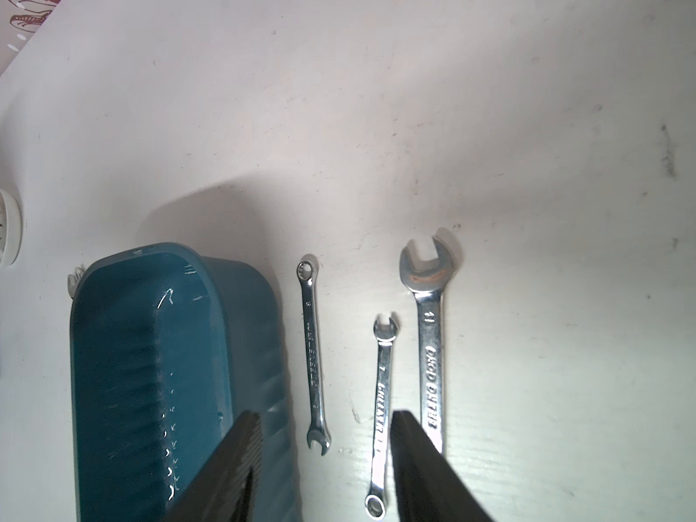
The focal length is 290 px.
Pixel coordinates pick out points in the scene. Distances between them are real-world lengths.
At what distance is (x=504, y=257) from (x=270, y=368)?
0.489ft

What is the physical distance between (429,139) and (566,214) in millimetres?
75

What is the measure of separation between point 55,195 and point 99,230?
0.12 meters

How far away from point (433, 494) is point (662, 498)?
0.14 metres

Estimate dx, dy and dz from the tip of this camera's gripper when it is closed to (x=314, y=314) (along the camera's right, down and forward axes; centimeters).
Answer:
(-1.5, -1.7, 10.0)

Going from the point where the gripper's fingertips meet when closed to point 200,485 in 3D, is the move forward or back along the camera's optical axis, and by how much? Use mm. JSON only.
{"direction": "back", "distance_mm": 34}

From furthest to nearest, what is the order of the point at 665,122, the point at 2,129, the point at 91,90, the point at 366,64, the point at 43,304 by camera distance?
the point at 2,129, the point at 43,304, the point at 91,90, the point at 366,64, the point at 665,122

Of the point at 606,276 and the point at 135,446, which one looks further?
the point at 135,446

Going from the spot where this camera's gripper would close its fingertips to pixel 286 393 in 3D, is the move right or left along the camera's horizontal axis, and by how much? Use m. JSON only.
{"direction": "left", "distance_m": 0.035}

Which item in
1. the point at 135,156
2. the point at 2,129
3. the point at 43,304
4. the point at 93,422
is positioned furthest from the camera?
the point at 2,129

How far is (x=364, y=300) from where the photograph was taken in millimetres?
184

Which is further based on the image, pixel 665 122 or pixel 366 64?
pixel 366 64

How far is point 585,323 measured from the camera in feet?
0.47

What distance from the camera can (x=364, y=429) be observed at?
18.2 cm

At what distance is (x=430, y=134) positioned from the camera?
171 millimetres

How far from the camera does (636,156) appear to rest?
139mm

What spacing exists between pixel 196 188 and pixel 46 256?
29.8 cm

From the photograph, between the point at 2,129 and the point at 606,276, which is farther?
the point at 2,129

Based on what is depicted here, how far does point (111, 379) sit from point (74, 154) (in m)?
0.28

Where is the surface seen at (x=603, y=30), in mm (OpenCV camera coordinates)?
(115, -98, 144)

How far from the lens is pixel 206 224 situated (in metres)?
0.24

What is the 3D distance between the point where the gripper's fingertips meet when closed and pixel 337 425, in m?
0.11

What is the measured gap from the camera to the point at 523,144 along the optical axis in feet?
0.51

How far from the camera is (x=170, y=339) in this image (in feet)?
0.82

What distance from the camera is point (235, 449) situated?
0.07 metres

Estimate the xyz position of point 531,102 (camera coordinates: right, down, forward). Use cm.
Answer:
(9.0, -7.3, 15.4)

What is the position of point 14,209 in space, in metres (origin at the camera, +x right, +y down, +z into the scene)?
(-0.488, -0.071, 0.380)
